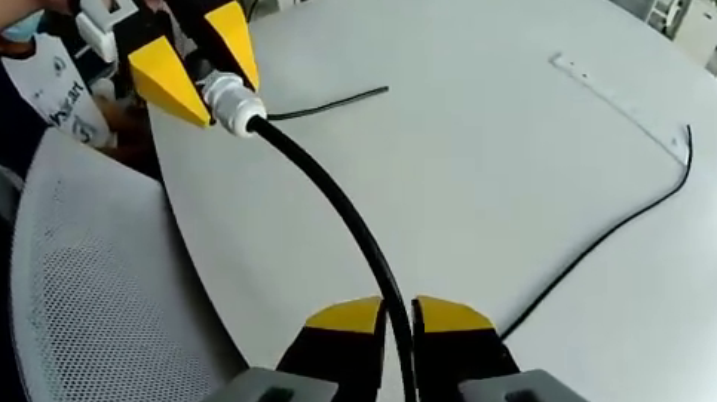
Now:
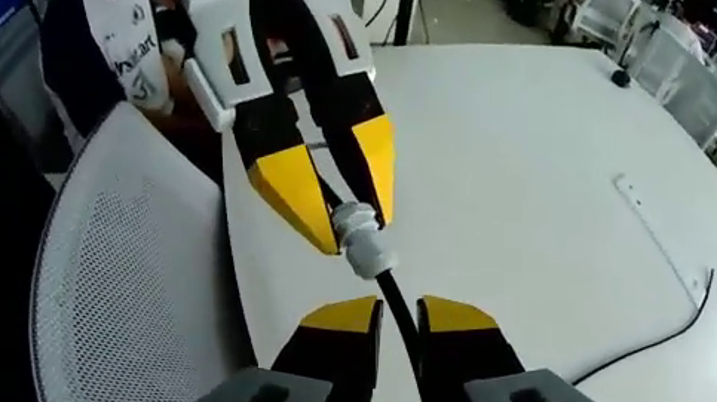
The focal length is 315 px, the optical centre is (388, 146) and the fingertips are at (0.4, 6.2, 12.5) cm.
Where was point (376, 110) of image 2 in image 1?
[226, 0]
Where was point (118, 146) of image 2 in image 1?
[54, 168]
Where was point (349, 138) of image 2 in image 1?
[204, 25]
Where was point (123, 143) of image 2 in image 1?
[59, 164]
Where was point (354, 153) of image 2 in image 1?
[210, 35]
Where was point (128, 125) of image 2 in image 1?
[60, 148]
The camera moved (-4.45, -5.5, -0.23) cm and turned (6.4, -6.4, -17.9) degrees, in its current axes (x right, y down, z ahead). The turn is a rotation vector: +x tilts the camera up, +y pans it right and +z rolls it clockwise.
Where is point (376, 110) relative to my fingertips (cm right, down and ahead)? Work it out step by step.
In image 1: (226, 0)
Lens distortion: too large to triangulate
Estimated depth ~ 14.0 cm
Right of the camera = (x - centre x) * depth / focal length = (376 - 388) * 14.0 / 315 = -0.5 cm
Down from the camera = (y - centre y) * depth / focal length = (110 - 146) * 14.0 / 315 = -1.6 cm
From the fingertips = (right, down, depth) - fingertips = (-0.5, -1.6, 14.0) - (0.4, 6.2, 12.5) = (-0.9, -7.8, 1.5) cm
Would the fingertips close on that exact spot? no
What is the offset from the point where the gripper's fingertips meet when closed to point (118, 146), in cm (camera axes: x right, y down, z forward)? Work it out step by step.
In image 1: (54, 168)
Lens distortion: too large to triangulate
Estimated depth ~ 19.8 cm
Right of the camera ~ -23.5 cm
Down from the camera ~ 0.0 cm
From the fingertips = (right, down, depth) - fingertips = (-23.5, 0.0, 19.8) - (0.4, 6.2, 12.5) = (-23.9, -6.2, 7.3) cm
Would the fingertips close on that exact spot? no
